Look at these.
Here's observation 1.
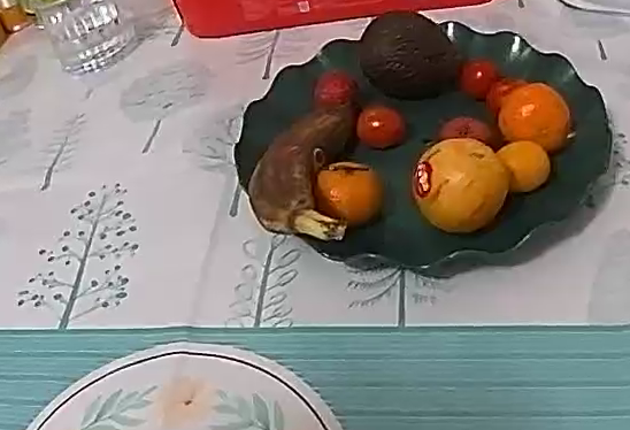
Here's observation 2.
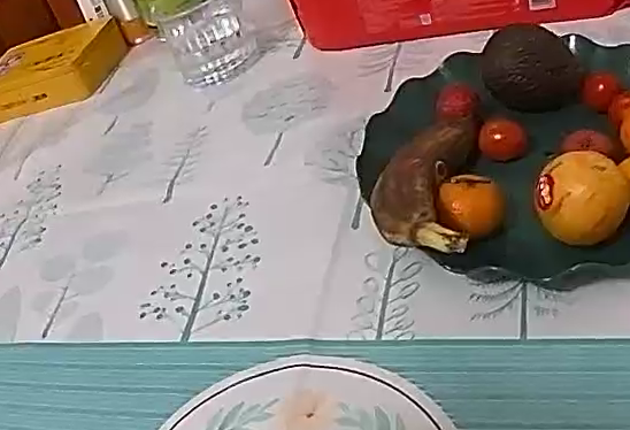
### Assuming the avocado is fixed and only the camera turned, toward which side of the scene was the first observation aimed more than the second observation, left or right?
Right

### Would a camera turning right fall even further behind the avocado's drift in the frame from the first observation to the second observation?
No

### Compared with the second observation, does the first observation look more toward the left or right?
Right

